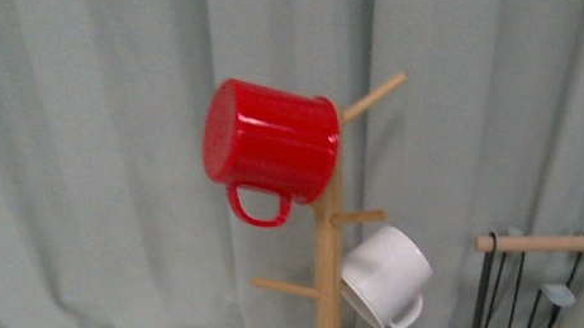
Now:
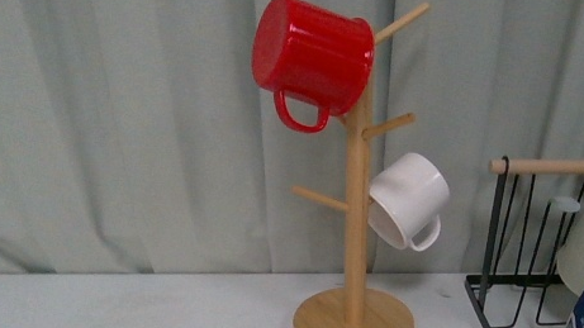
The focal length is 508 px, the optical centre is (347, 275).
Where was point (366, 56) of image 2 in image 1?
[331, 141]
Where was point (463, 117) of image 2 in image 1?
[447, 184]
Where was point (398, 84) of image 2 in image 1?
[375, 152]
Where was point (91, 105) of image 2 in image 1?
[40, 172]
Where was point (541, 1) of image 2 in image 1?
[533, 64]
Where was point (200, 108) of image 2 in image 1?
[159, 176]
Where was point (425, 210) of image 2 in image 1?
[403, 292]
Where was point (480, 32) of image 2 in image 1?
[465, 98]
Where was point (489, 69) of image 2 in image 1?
[476, 135]
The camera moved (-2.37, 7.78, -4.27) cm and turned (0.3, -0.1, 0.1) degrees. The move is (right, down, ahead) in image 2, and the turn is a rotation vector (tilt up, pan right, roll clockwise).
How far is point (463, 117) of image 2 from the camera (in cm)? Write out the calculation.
Match in image 1: (447, 184)
Lens distortion: small
Without the rotation = (447, 184) rotated by (-0.3, 0.1, -0.1) degrees = (448, 187)
Parallax in y = 187 - 117 = 70 px
Pixels from centre = 187 - 275 = -88 px
Depth = (focal length * move down - pixels from centre * move ahead) / parallax = (508 * 7.78 - (-88) * (-4.27)) / 70 = (3952.24 - 375.76) / 70 = 3576.48 / 70 = 51.1 cm
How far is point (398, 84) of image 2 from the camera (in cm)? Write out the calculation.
Match in image 1: (375, 152)
Lens distortion: small
Without the rotation = (375, 152) rotated by (-0.3, 0.1, -0.1) degrees = (376, 155)
Parallax in y = 155 - 84 = 71 px
Pixels from centre = 155 - 275 = -120 px
Depth = (focal length * move down - pixels from centre * move ahead) / parallax = (508 * 7.78 - (-120) * (-4.27)) / 71 = (3952.24 - 512.4) / 71 = 3439.84 / 71 = 48.4 cm
